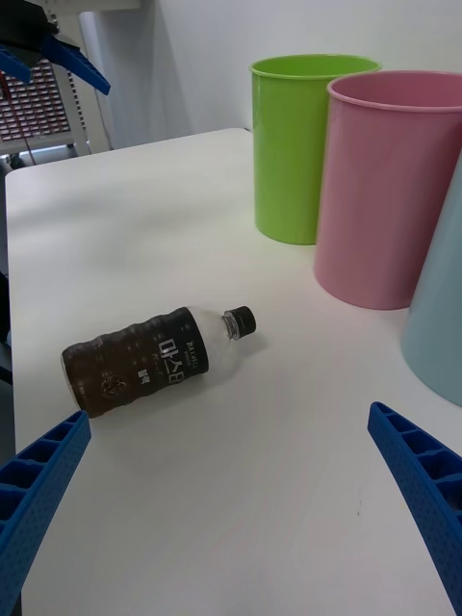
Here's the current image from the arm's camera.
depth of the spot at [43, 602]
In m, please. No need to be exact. The depth is 0.25 metres.
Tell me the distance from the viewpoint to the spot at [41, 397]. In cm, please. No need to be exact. 38 centimetres or so.
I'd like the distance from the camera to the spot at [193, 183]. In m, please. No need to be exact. I'd estimate 0.75 metres.
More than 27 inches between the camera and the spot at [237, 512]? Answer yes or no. no
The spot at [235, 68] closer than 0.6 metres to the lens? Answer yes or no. no
